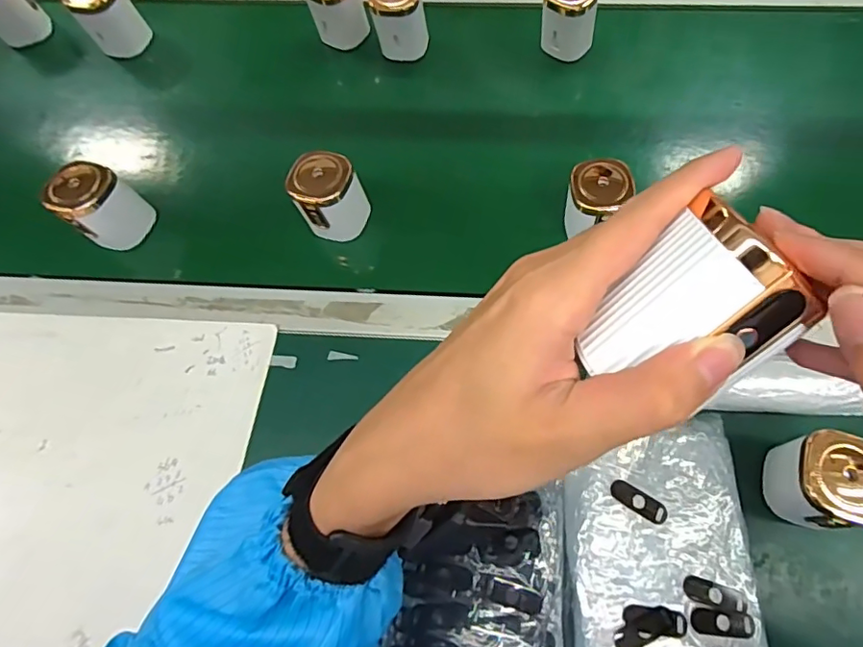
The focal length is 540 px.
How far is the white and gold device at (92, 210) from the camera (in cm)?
50.8
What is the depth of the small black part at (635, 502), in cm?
37.8
